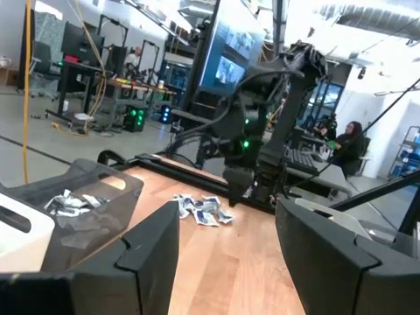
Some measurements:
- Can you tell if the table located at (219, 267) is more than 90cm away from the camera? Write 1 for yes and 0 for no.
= 0
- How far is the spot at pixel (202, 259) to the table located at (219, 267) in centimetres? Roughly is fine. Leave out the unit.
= 3
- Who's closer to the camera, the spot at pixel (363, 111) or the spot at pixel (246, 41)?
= spot at pixel (246, 41)
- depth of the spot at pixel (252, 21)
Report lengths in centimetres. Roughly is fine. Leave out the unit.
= 141
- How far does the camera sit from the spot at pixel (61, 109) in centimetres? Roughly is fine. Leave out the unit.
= 425
